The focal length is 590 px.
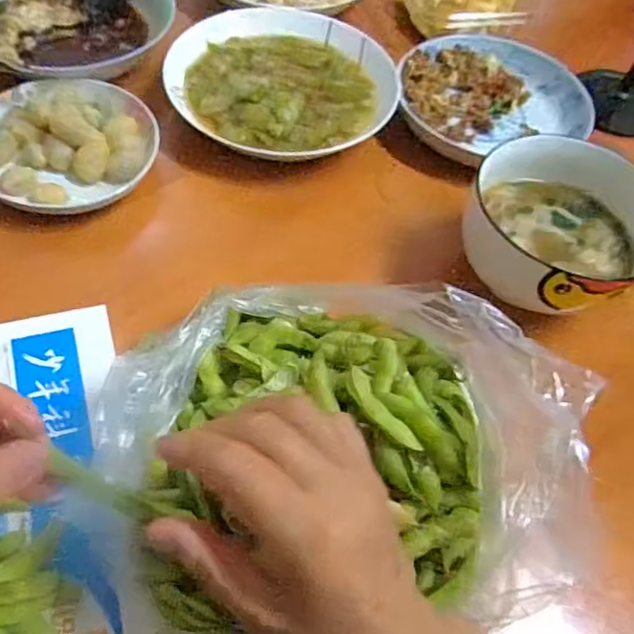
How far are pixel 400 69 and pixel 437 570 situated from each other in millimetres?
460

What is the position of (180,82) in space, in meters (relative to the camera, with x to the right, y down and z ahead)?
(-0.128, -0.203, 0.546)

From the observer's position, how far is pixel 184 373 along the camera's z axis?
341 mm

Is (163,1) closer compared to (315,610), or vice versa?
(315,610)

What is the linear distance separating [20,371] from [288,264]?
24.4 cm

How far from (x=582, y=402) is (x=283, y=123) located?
0.348 metres

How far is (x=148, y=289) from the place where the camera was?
1.641 feet

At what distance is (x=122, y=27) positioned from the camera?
1.996 feet

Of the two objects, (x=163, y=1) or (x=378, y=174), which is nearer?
(x=378, y=174)

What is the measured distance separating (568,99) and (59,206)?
478 millimetres

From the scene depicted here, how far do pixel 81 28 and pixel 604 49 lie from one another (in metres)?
0.625

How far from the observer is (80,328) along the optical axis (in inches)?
15.51

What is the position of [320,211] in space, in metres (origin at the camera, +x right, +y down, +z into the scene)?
(-0.003, -0.086, 0.535)

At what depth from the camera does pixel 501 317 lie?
13.78 inches

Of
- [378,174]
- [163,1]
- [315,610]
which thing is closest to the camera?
[315,610]

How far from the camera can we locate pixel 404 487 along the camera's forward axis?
318mm

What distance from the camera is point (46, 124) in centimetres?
47.0

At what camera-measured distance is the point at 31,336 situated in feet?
1.271

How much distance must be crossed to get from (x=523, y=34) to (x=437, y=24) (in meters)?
0.279

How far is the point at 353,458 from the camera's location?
9.59 inches

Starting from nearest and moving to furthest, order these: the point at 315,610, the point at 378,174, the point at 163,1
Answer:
the point at 315,610
the point at 378,174
the point at 163,1

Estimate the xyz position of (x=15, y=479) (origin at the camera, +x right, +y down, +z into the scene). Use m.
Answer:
(-0.124, 0.068, 0.218)
